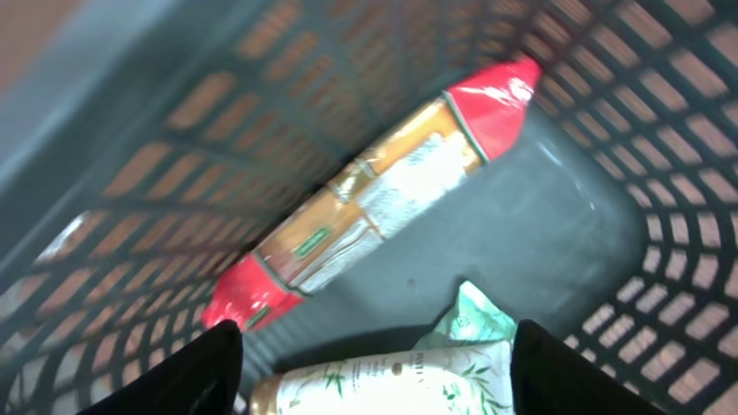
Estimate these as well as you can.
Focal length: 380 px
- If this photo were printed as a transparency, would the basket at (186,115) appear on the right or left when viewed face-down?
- Right
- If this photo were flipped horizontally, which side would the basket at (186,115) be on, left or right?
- Right
